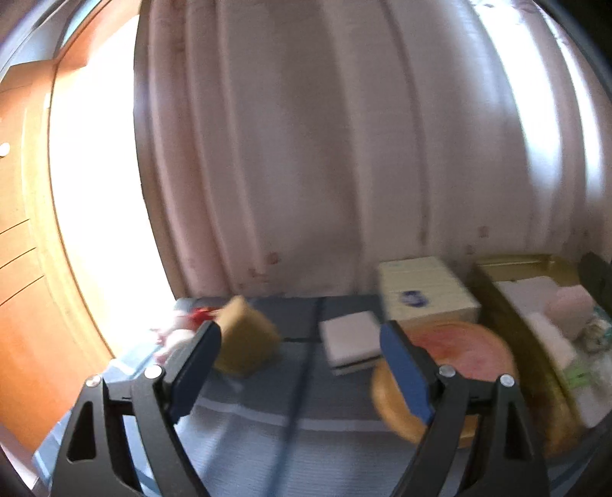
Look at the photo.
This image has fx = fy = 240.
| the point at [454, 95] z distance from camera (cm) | 18.2 |
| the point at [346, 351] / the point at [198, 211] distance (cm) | 26.6 |
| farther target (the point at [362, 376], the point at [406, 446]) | point at [362, 376] |
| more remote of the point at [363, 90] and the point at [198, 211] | point at [198, 211] |
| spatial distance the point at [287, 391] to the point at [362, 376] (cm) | 6.7 |
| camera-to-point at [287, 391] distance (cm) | 17.9 |
